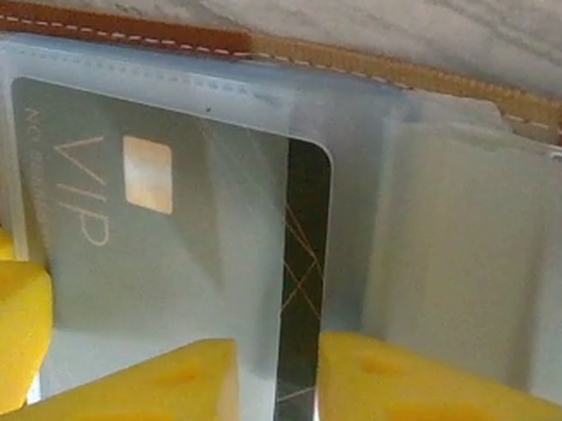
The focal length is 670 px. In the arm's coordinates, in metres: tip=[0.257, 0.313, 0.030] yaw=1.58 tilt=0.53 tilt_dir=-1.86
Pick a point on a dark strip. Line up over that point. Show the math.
Dark strip: at (303, 250)
Where the gripper would land: (292, 349)
Offset right in the image ≈ 0.001 m
Offset up in the image ≈ 0.017 m
Image right, in the arm's axes = (cos(yaw), sin(yaw)) = (cos(1.58), sin(1.58)) = (-0.009, 1.000)
Image up, in the arm's axes = (-sin(yaw), cos(yaw)) = (-1.000, -0.009)
Move = offset right × image right + offset up × image up = 0.001 × (-0.009, 1.000) + 0.017 × (-1.000, -0.009) = (-0.017, 0.001) m
New position = tip + move = (0.257, 0.313) + (-0.017, 0.001) = (0.240, 0.314) m
Distance to move = √((-0.017)² + 0.001²) = 0.017 m
Lined up to begin with (within 0.02 m)? 0.017 < 0.02, so yes
